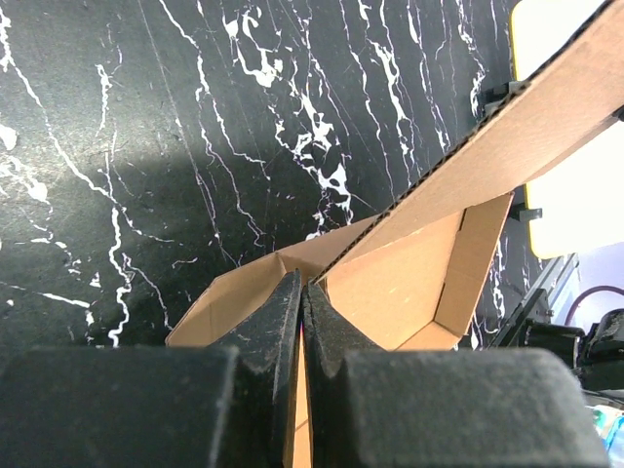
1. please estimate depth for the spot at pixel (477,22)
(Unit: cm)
42.5
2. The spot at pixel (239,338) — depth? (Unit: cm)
8.5
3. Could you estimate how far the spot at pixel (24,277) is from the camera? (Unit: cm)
14.4
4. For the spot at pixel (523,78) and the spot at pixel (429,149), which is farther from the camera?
spot at pixel (523,78)
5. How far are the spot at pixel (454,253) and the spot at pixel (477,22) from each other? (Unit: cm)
28.9
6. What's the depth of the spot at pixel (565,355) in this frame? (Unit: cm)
43.6
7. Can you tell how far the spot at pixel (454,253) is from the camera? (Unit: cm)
30.6
